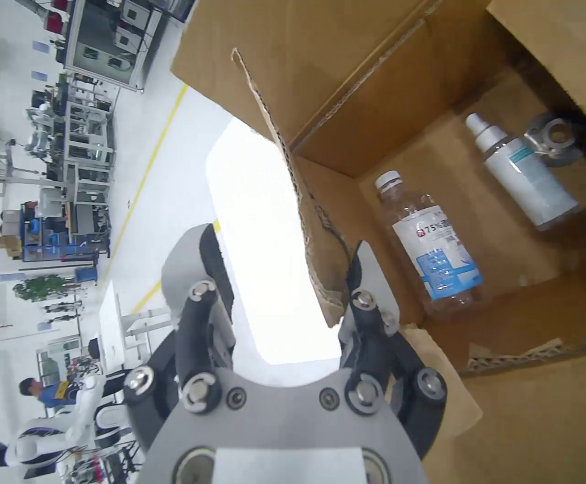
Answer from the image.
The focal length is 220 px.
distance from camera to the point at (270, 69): 0.17 meters
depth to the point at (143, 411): 0.06 meters
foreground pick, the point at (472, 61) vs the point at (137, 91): the point at (472, 61)
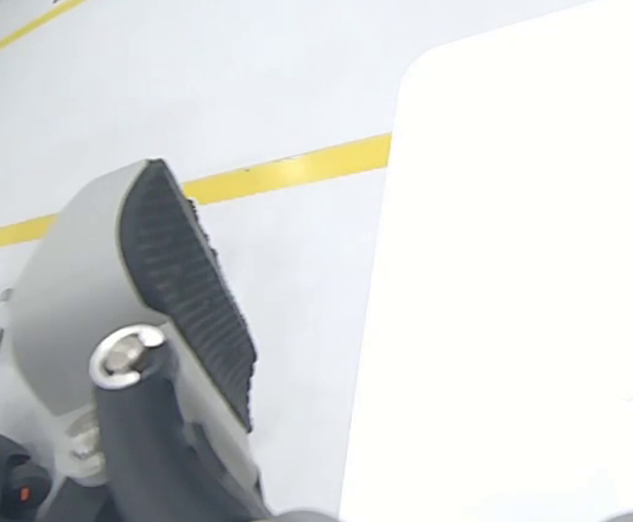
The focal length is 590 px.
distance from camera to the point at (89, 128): 2.68 meters
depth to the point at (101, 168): 2.49 meters
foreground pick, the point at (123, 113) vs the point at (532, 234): the point at (532, 234)
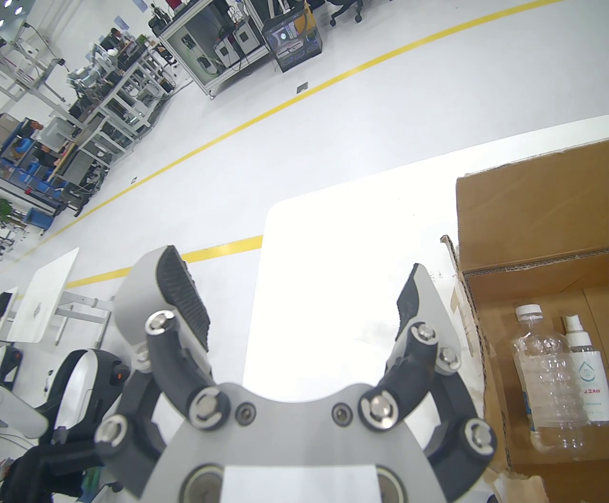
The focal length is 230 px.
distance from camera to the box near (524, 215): 0.20 meters
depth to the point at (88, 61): 4.02 meters
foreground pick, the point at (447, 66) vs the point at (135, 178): the point at (447, 66)
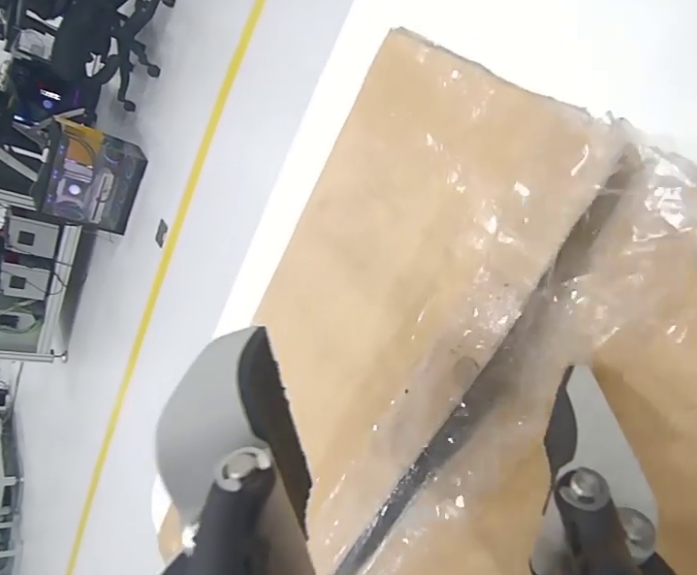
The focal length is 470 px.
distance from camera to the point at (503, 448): 0.12 meters
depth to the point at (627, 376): 0.11 meters
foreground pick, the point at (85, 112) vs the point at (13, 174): the point at (13, 174)
